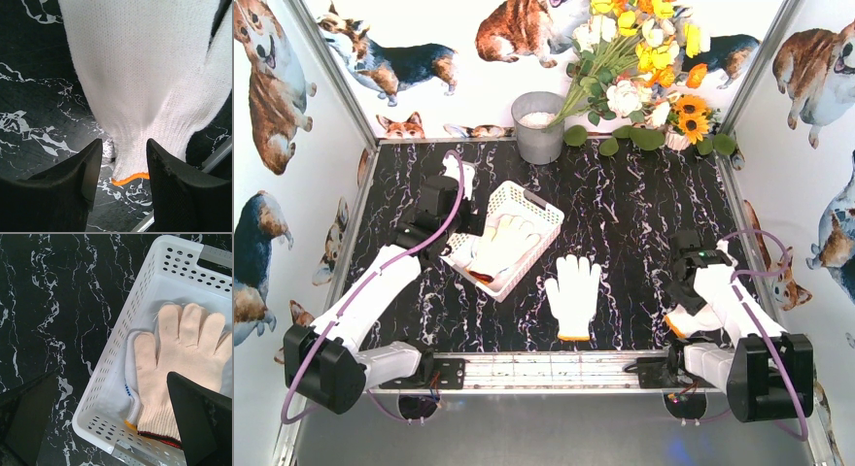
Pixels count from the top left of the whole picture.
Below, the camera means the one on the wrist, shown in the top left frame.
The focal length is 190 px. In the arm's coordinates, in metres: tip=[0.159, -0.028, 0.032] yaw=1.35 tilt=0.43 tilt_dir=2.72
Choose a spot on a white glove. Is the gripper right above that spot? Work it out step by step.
White glove: at (142, 72)
Spot straight below the gripper: (124, 136)
Offset right in the picture ≈ 0.014 m
Offset up in the picture ≈ 0.050 m
Picture right, in the arm's axes = (cos(yaw), sin(yaw)) = (cos(1.35), sin(1.35)) = (0.219, 0.976)
Picture up, in the arm's axes = (-sin(yaw), cos(yaw)) = (-0.976, 0.219)
Move = offset right · picture right + offset up · picture up = 0.014 · (0.219, 0.976) + 0.050 · (-0.976, 0.219) = (-0.046, 0.025) m
Goal = tip + move = (0.159, -0.028) + (-0.046, 0.025) = (0.113, -0.003) m
Length of the move = √((-0.046)² + 0.025²) = 0.052 m
Lined up (within 0.02 m)? 0.052 ≥ 0.02, so no
